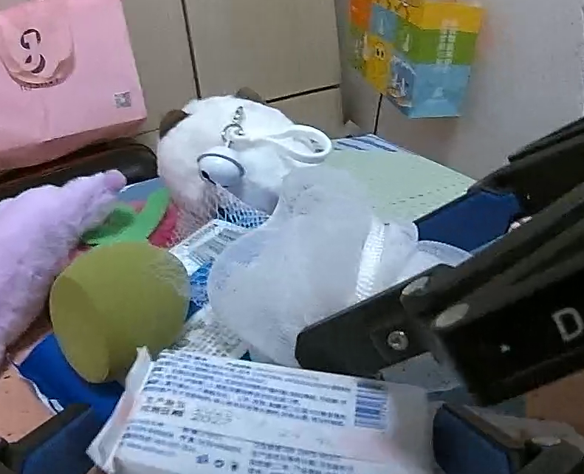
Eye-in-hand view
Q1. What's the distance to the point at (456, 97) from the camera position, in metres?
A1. The camera sees the point at (456, 97) at a depth of 0.848 metres.

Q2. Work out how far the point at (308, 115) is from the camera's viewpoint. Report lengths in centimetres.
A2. Relative to the camera, the point at (308, 115) sits at a depth of 121.9 centimetres.

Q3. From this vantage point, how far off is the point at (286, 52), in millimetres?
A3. The depth of the point at (286, 52) is 1134 millimetres.

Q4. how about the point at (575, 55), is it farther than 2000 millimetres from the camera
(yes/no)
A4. no

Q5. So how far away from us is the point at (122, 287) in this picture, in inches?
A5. From the viewpoint of this photo, the point at (122, 287) is 6.0 inches away.

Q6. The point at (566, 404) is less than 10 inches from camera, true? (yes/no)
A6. yes

